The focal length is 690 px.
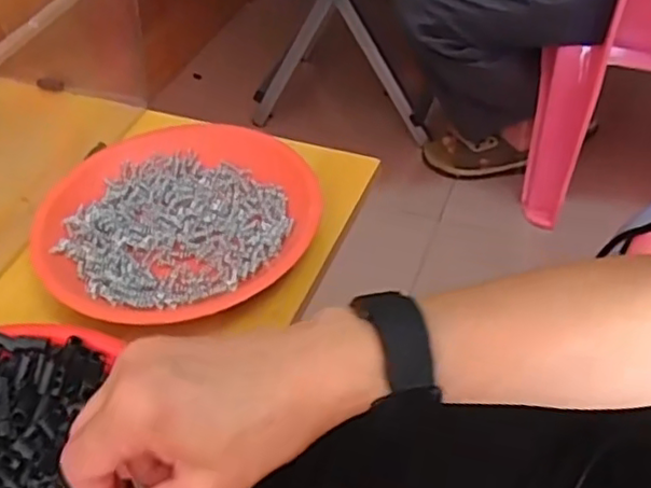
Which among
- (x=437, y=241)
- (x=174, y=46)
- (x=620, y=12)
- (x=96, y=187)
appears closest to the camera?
(x=96, y=187)

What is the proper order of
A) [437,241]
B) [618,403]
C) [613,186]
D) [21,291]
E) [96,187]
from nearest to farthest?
[618,403] < [21,291] < [96,187] < [437,241] < [613,186]

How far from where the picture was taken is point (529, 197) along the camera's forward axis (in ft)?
4.050

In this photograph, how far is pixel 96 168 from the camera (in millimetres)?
529

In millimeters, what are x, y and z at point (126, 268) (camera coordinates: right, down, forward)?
(-134, 17, 466)

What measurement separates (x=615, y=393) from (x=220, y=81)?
1.410 meters

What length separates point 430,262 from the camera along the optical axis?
116.2cm

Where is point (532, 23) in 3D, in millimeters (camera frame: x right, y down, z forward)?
(283, -302, 953)

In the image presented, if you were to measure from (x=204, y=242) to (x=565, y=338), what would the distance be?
0.259 meters

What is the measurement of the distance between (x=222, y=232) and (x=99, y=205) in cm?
9.7

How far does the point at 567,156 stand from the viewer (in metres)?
1.175

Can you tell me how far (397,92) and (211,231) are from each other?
89.1 cm

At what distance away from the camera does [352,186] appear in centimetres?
52.8

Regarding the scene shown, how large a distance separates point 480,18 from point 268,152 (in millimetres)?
544

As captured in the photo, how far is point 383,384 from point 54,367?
202mm

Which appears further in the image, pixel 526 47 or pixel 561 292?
pixel 526 47

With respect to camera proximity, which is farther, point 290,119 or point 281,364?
point 290,119

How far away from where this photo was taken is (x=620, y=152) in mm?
1378

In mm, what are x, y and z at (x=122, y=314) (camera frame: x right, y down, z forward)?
(-125, 43, 424)

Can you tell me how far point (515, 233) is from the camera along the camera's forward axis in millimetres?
1212

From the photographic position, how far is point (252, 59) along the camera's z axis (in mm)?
1727

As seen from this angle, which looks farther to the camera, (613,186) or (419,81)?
(613,186)

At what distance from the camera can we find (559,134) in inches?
45.19
